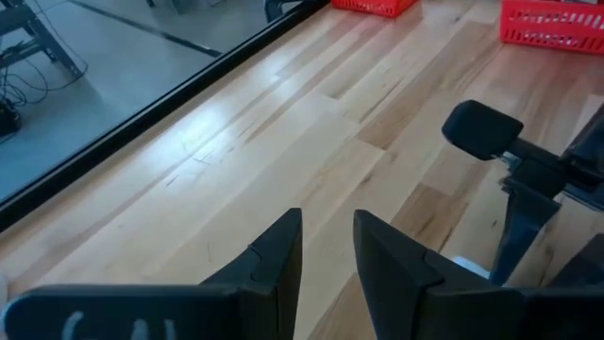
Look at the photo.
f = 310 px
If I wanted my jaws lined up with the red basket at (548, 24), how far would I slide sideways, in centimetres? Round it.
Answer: Should be 27 centimetres right.
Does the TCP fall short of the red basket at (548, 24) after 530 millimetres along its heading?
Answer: no
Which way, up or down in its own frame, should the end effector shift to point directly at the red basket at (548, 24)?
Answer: It's up.
